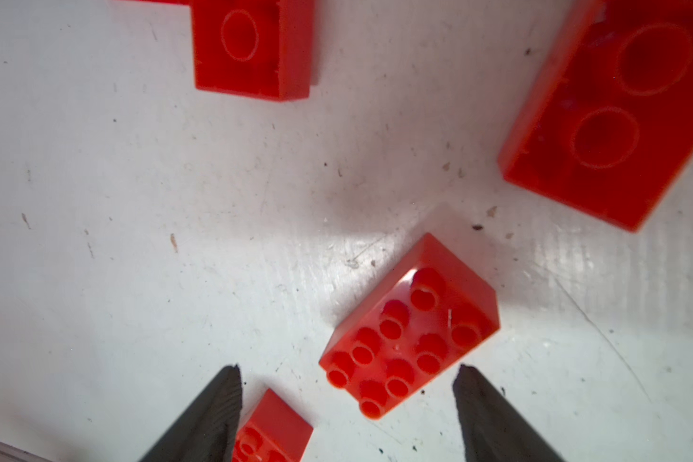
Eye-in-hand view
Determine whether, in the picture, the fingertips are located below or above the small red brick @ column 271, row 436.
Above.
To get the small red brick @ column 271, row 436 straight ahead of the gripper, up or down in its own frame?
Down.
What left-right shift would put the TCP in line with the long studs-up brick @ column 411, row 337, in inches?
Right 0.8 in.
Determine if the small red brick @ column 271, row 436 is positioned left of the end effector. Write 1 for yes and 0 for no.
1
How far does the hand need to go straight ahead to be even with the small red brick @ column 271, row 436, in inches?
About 1.2 in.
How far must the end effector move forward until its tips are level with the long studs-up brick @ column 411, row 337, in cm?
About 1.8 cm.
